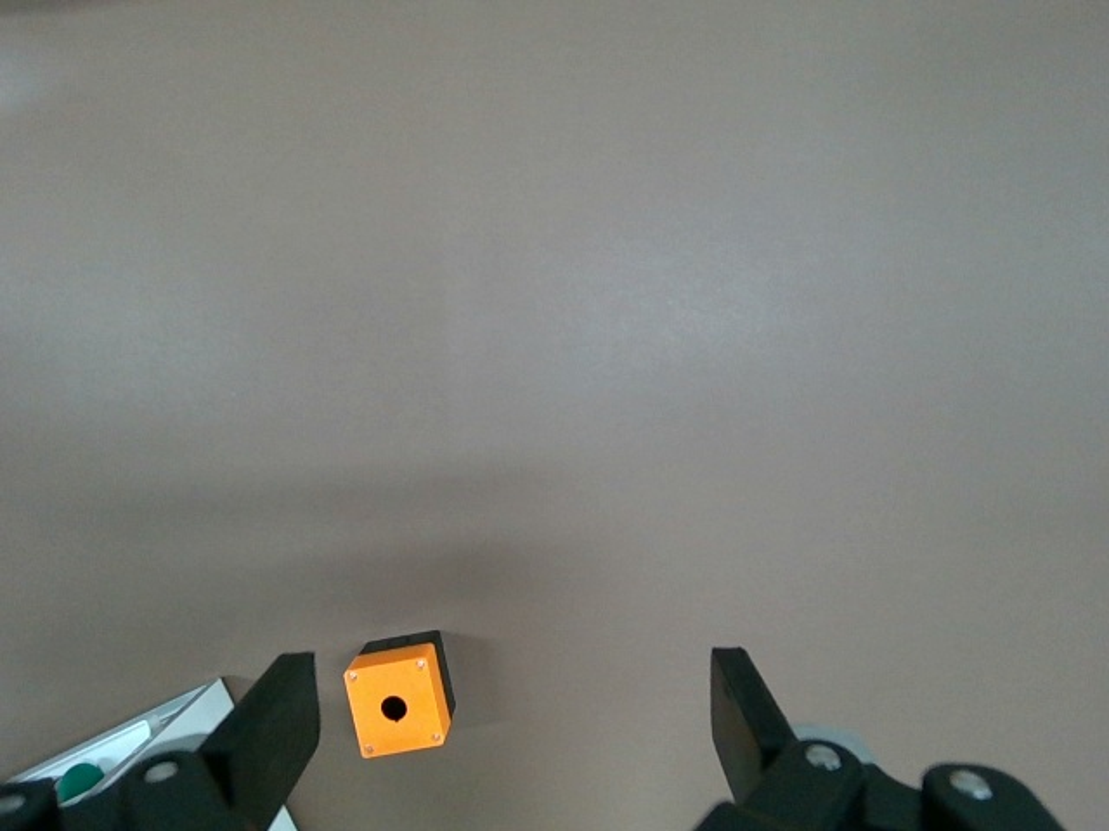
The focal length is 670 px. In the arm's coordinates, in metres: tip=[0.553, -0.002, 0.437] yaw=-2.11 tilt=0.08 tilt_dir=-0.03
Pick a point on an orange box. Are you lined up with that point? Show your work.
Orange box: at (399, 679)
Spot straight below the gripper: (561, 461)
Offset right in the picture ≈ -0.136 m
Offset up in the picture ≈ -0.176 m
Picture right, in the arm's axes = (cos(yaw), sin(yaw)) = (cos(-2.11), sin(-2.11)) = (-0.513, -0.858)
Picture up, in the arm's axes = (-sin(yaw), cos(yaw)) = (0.858, -0.513)
Move = offset right · picture right + offset up · picture up = -0.136 · (-0.513, -0.858) + (-0.176) · (0.858, -0.513) = (-0.081, 0.207) m
Goal = tip + move = (0.553, -0.002) + (-0.081, 0.207) = (0.472, 0.205) m
Length of the move = √((-0.081)² + 0.207²) = 0.222 m
Lined up (within 0.02 m)? 0.222 ≥ 0.02, so no
